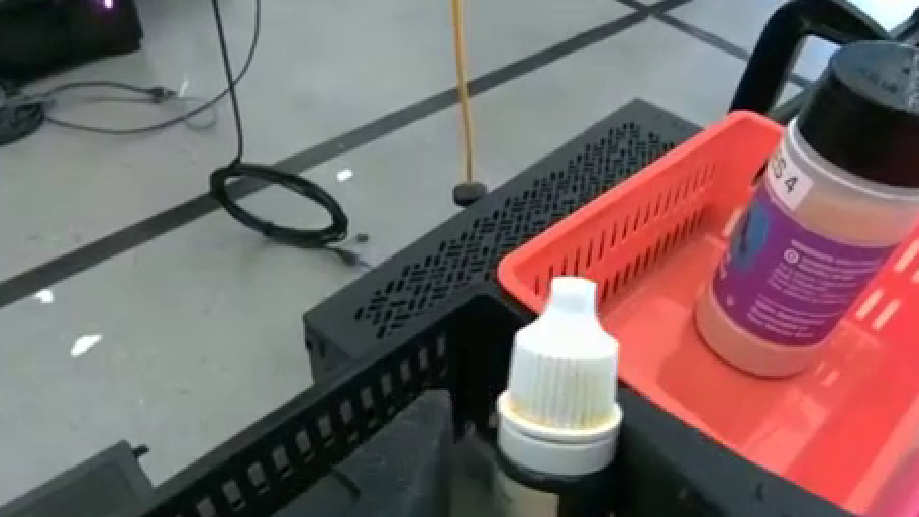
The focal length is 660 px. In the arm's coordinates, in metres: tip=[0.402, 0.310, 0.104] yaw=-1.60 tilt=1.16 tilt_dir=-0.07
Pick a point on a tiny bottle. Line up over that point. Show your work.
Tiny bottle: pixel (548, 441)
Going straight down, the gripper lands at: (522, 411)
Error right in the image ≈ 0.001 m
Error up in the image ≈ -0.015 m
Image right, in the arm's axes = (cos(yaw), sin(yaw)) = (cos(-1.60), sin(-1.60)) = (-0.029, -1.000)
Image up, in the arm's axes = (-sin(yaw), cos(yaw)) = (1.000, -0.029)
Move = error right × image right + error up × image up = 0.001 × (-0.029, -1.000) + (-0.015) × (1.000, -0.029) = (-0.015, -0.001) m
Target = tip + move = (0.402, 0.310) + (-0.015, -0.001) = (0.387, 0.309) m
Length of the move = √((-0.015)² + (-0.001)²) = 0.015 m
Lined up already (within 0.02 m)? 0.015 < 0.02, so yes
